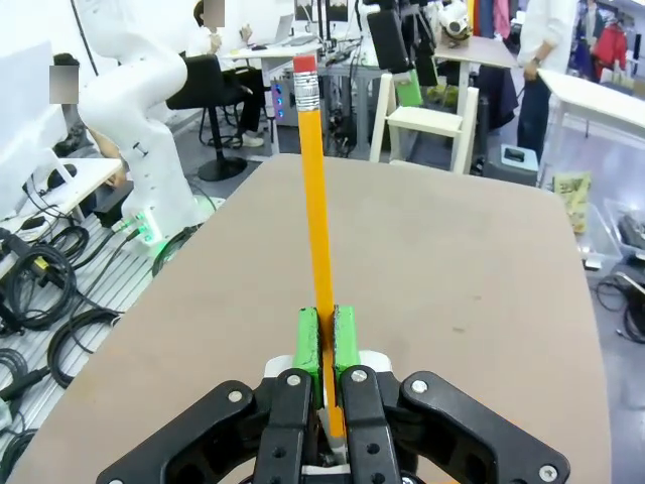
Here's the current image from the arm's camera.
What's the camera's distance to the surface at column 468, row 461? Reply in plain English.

The surface at column 468, row 461 appears at a camera distance of 7.8 cm.

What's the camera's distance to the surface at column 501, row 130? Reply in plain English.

The surface at column 501, row 130 appears at a camera distance of 297.3 cm.

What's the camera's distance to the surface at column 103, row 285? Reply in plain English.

The surface at column 103, row 285 appears at a camera distance of 66.0 cm.

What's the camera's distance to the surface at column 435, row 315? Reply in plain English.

The surface at column 435, row 315 appears at a camera distance of 40.0 cm.

